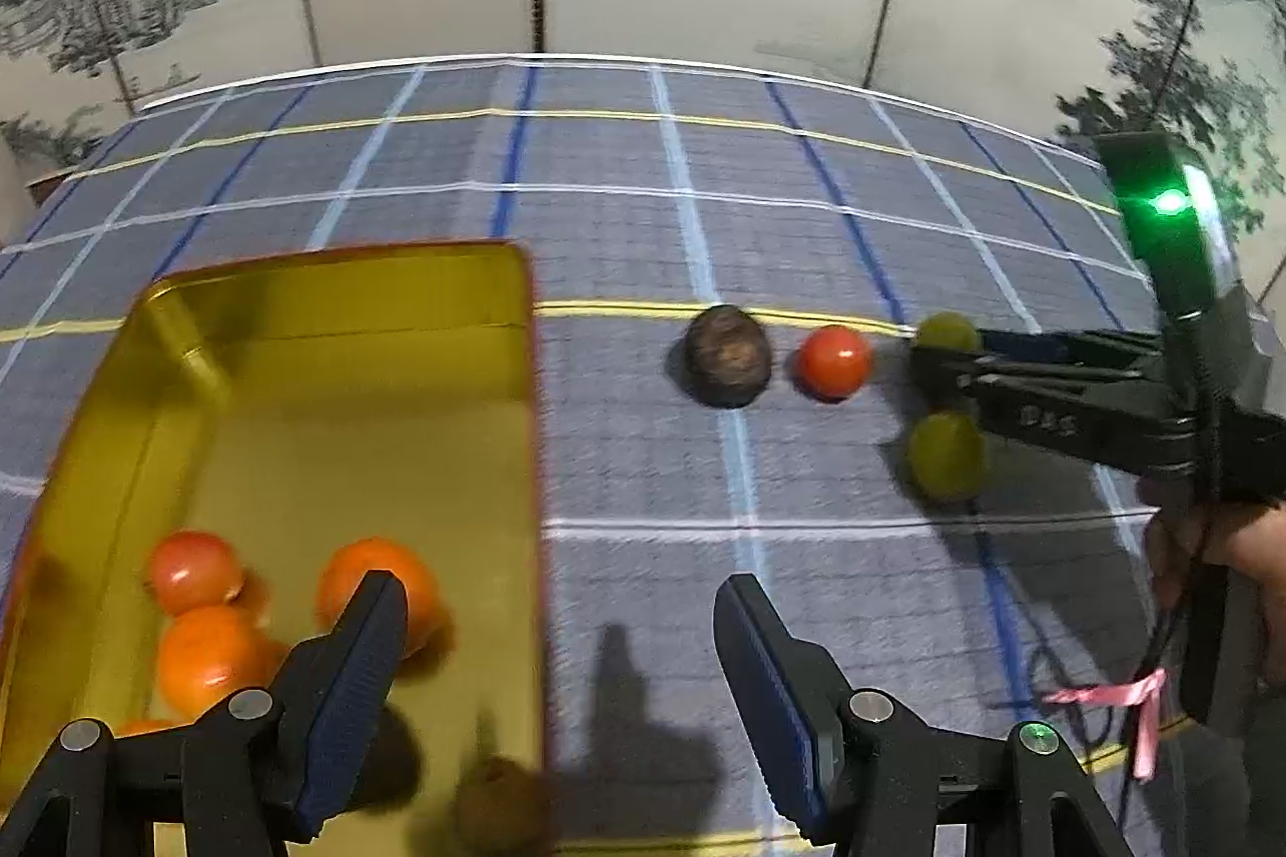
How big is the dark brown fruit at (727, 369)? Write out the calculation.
Real size ≈ 4.1 cm
Opposite edges: (727, 304), (727, 406)
Size in pixels = 406 − 304 = 102 px
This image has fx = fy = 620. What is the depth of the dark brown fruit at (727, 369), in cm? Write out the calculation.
Depth = focal length × real size / size in pixels = 620 × 4.1 / 102 = 24.9 cm
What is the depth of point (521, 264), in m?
0.23
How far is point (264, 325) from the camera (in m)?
0.26
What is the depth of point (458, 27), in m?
0.80
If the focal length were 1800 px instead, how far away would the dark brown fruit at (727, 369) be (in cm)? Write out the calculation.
Depth = focal length × real size / size in pixels = 1800 × 4.1 / 102 = 72.4 cm
